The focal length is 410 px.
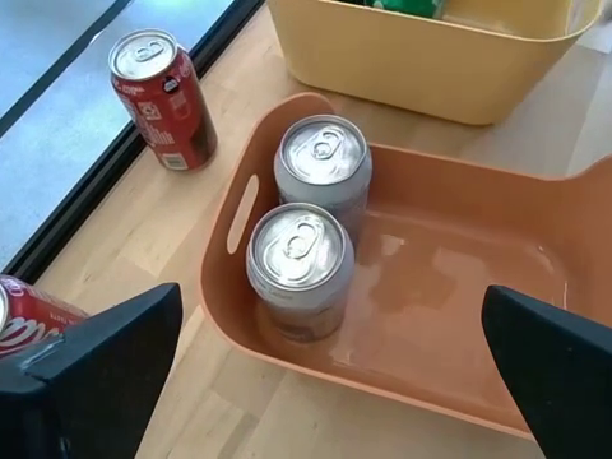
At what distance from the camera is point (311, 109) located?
0.304 meters

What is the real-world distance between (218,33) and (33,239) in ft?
1.005

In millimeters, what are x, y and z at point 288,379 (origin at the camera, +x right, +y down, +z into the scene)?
(-14, 119, 327)

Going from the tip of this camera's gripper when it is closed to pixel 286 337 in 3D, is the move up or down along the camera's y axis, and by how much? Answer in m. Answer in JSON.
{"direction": "down", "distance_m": 0.067}

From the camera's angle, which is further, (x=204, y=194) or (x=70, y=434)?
(x=204, y=194)

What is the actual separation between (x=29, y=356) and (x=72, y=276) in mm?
351

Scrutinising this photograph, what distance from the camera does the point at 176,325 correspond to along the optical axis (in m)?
0.105

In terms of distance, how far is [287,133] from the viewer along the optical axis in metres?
0.276

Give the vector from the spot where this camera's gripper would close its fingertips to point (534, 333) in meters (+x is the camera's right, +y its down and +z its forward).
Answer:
(0.043, 0.001, -0.023)

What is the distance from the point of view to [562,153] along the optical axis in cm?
41.0

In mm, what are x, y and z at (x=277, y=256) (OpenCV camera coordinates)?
(-17, 16, 240)

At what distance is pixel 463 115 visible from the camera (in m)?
0.406

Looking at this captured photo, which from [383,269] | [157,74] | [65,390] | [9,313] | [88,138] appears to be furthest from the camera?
[88,138]

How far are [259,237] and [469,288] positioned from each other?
0.201m

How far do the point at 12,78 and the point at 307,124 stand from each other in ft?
6.177

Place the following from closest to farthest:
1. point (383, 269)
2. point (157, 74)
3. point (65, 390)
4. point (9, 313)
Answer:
point (65, 390), point (9, 313), point (157, 74), point (383, 269)

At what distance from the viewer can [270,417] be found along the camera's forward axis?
0.315 meters

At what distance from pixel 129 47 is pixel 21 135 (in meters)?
1.509

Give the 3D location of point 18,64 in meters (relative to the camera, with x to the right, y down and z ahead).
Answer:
(-1.205, -0.693, 1.649)

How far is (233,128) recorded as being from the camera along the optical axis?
0.435 m

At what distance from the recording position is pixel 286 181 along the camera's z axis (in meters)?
0.270

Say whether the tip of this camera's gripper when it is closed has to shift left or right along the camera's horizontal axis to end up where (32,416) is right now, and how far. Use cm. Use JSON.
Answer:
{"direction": "left", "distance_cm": 4.0}

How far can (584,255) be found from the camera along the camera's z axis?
0.329 meters

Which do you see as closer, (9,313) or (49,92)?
(9,313)

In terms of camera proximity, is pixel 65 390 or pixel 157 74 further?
pixel 157 74

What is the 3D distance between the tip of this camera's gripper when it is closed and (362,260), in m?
0.260

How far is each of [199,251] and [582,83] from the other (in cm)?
42.9
